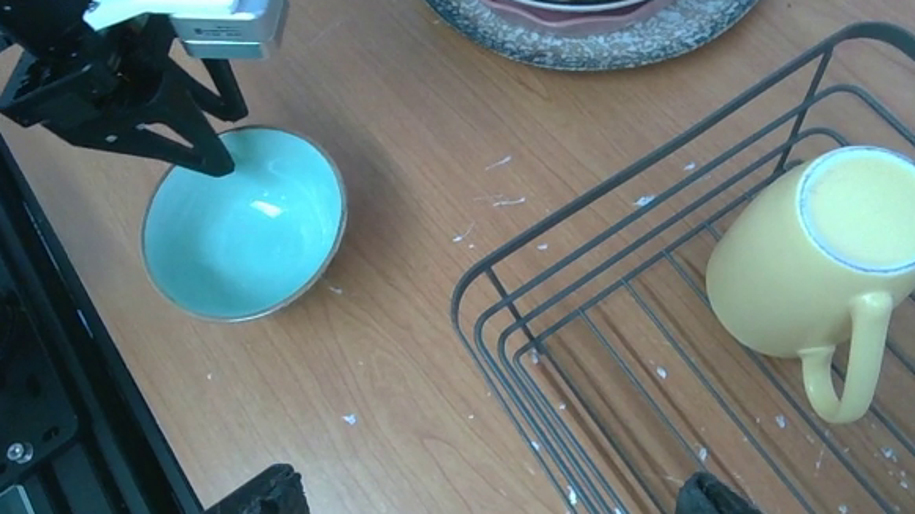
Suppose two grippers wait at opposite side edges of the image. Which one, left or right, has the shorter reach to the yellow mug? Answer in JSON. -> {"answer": "right"}
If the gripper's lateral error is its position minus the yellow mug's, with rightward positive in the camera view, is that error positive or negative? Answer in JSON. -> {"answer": "negative"}
